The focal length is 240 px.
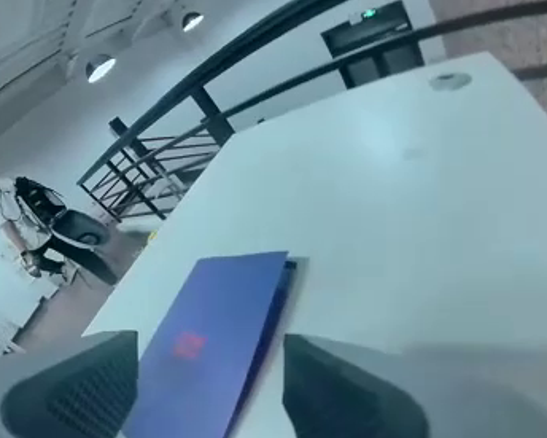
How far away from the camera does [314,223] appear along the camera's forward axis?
0.262m

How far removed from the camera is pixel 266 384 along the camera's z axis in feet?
0.524

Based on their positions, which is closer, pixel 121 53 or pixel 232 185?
pixel 232 185

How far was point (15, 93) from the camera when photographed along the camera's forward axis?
2.302 m

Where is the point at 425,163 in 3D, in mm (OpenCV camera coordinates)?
(159, -55, 239)

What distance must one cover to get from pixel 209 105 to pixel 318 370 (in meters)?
1.106

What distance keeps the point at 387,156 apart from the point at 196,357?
11.48 inches

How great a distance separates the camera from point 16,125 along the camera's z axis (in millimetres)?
2458

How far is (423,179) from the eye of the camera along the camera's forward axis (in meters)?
0.227

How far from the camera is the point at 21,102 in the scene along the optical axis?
8.050 ft

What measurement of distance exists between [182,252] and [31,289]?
4681mm

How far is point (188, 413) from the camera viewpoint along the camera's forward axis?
15.5 centimetres

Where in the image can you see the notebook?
(217,354)

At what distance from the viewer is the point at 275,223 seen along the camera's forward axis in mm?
291

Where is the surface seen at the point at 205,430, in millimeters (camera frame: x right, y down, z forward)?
(-41, 158, 140)

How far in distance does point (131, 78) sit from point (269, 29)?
5153 mm

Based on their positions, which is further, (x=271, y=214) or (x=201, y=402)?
(x=271, y=214)

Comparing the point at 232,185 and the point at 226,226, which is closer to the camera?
the point at 226,226
